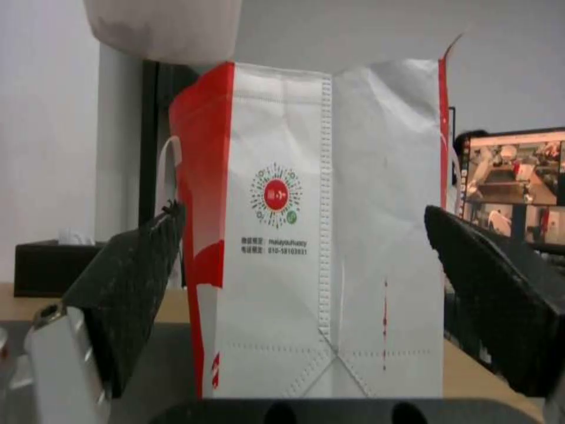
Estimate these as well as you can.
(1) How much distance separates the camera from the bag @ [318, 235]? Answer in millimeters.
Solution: 255 mm
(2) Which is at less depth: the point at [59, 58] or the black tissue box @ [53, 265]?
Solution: the black tissue box @ [53, 265]
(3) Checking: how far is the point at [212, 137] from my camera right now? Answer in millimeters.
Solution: 279 mm
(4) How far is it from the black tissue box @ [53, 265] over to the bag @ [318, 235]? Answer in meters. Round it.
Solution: 0.73 m
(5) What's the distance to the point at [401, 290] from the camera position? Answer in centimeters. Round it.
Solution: 25 cm
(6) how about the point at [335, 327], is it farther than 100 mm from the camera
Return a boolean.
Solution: true
